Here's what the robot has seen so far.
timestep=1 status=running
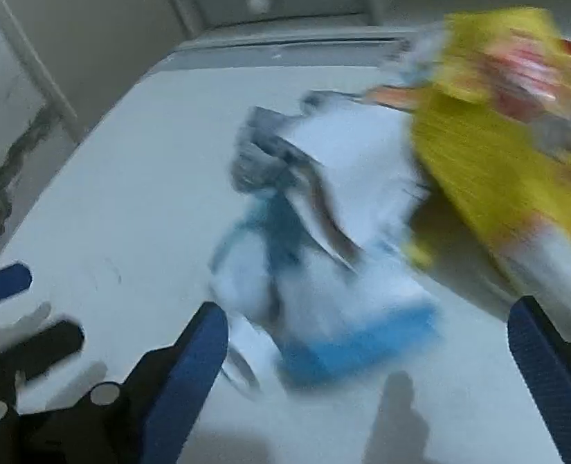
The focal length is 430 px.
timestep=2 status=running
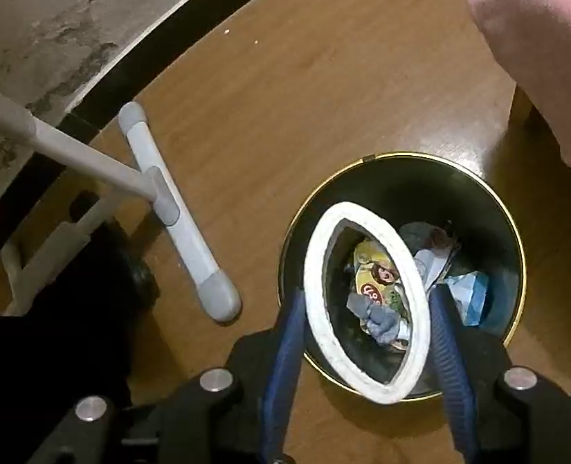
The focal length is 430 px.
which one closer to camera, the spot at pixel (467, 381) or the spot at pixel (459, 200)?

spot at pixel (467, 381)

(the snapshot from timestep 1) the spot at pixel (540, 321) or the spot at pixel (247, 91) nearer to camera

spot at pixel (540, 321)

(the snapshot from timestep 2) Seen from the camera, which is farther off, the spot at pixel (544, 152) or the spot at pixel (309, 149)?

spot at pixel (309, 149)

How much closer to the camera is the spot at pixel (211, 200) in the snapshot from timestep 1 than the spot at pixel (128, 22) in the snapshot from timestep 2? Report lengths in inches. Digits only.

17

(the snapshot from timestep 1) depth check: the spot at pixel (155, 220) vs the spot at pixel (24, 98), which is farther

spot at pixel (24, 98)

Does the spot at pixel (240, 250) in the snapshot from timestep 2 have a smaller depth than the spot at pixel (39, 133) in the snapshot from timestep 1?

Yes.

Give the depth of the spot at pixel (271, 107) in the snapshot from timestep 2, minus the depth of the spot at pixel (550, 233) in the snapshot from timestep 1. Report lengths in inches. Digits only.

24

